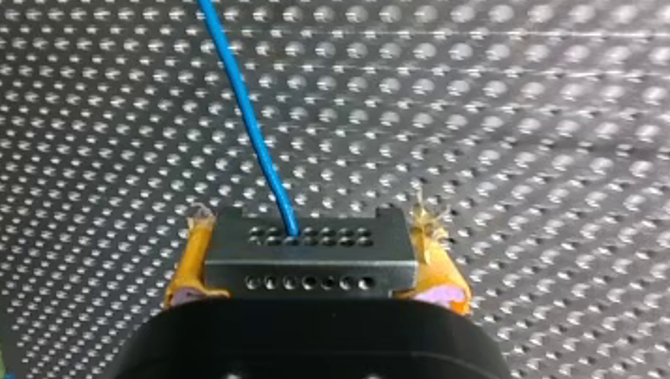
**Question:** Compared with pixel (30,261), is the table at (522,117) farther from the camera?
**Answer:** No.

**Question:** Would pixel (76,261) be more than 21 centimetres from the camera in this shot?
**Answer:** Yes.

